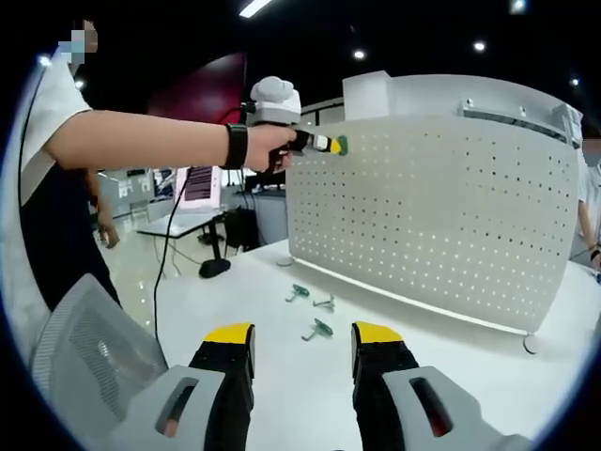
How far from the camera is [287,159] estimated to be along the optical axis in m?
0.296

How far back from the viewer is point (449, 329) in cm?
26.3

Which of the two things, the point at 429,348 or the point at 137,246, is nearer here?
the point at 429,348

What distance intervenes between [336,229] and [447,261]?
25.9cm

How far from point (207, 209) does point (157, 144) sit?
662 millimetres

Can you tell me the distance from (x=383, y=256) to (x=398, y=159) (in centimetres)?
20.0

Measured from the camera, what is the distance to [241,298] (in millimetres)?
411

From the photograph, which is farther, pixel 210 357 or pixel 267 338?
pixel 267 338

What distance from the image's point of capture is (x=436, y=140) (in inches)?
10.15

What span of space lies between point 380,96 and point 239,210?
250.8cm

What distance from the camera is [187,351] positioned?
245 millimetres

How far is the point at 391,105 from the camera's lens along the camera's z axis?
2.087 m

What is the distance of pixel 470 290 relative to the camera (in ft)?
0.864

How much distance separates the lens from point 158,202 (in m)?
3.080

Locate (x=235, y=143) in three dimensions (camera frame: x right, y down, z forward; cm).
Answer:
(-8.0, -10.4, 20.6)

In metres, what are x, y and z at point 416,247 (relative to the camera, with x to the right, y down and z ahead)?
(0.215, 0.029, 0.335)

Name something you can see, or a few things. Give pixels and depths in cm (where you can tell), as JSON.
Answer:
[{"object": "plate", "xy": [441, 207], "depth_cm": 28.3}, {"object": "green hook", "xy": [343, 145]}, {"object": "white table", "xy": [281, 386], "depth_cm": 20.6}]
